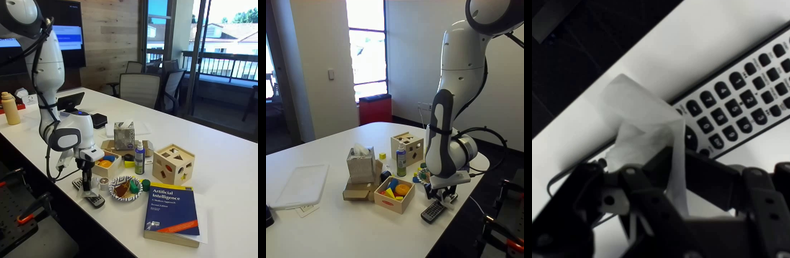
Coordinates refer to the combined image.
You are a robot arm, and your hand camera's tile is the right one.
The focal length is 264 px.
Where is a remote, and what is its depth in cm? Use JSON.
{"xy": [755, 89], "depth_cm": 16.1}
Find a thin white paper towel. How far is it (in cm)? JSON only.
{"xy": [640, 107], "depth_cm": 16.8}
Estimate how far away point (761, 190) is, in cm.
9.9
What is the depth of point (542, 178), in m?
0.216
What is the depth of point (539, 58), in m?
0.957
